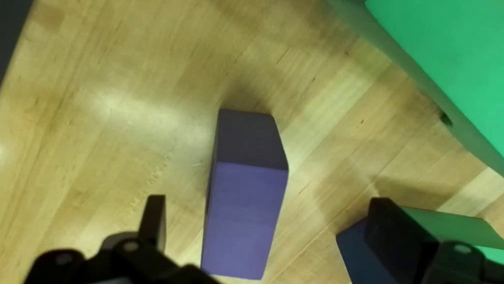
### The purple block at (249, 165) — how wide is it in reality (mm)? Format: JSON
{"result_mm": 38}

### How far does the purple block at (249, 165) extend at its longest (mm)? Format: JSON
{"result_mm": 102}

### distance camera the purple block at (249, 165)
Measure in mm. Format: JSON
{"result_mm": 178}

